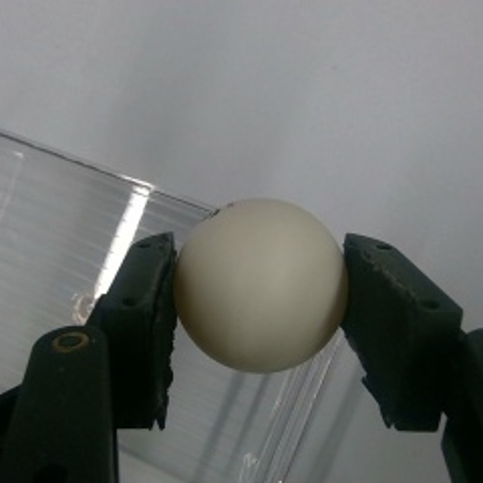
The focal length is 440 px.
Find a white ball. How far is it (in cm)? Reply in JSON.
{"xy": [260, 266], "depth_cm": 7.9}
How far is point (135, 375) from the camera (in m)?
0.07
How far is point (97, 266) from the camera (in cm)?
26.9
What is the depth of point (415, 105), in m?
0.24
